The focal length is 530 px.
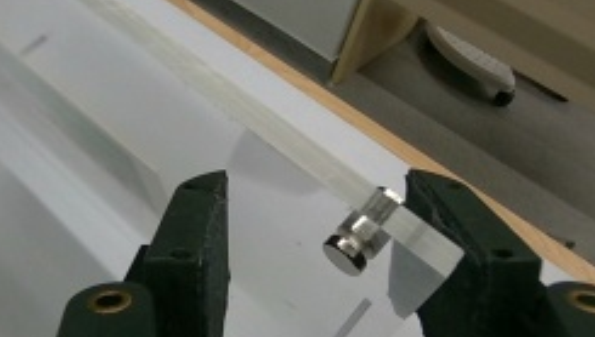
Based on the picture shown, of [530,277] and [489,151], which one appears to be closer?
[530,277]

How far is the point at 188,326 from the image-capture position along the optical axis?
0.230ft

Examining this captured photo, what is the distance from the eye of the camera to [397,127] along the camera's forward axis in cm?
160.5

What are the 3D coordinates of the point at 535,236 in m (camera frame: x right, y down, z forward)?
(0.205, 0.059, 0.464)

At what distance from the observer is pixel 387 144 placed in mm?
501

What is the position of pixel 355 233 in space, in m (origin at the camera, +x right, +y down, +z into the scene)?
(0.009, 0.010, 0.081)

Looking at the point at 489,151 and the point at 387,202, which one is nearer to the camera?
the point at 387,202

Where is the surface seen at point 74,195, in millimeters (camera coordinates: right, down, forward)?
(-147, 17, 338)

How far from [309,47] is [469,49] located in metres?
0.606

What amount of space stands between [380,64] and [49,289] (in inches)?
66.17

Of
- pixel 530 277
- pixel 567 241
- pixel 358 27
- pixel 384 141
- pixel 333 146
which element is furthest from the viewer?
pixel 358 27

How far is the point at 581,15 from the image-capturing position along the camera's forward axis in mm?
1229

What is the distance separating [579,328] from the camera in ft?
0.205

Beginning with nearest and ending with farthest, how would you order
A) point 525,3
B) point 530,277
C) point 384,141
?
point 530,277
point 384,141
point 525,3

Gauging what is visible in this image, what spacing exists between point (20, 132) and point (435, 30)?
178.7cm

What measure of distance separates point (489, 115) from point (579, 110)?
1.497ft

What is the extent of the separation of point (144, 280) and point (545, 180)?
173.1cm

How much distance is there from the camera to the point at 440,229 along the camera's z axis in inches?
3.28

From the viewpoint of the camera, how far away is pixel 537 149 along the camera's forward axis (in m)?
1.738

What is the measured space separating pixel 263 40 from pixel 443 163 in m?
0.694

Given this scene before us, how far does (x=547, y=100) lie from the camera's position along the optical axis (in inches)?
78.57

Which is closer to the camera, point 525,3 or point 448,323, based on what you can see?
point 448,323

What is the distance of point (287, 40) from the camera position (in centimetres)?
168.1
